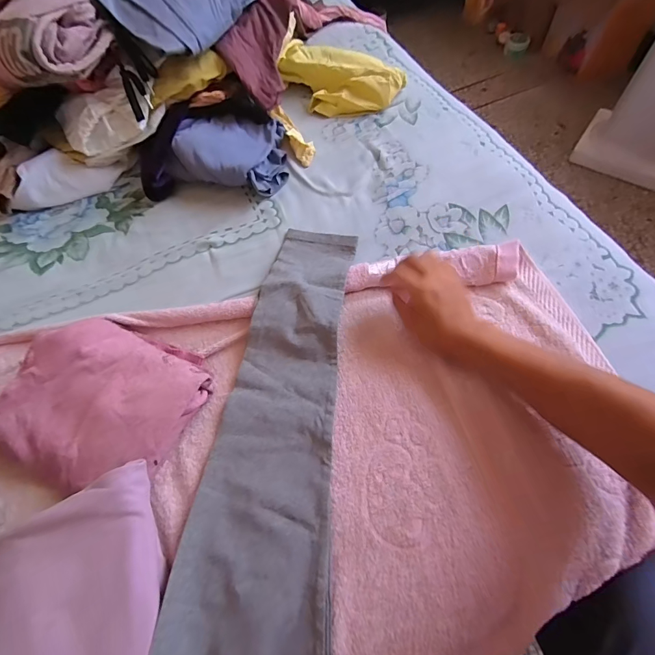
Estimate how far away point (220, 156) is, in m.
0.597
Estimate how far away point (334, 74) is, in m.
0.681
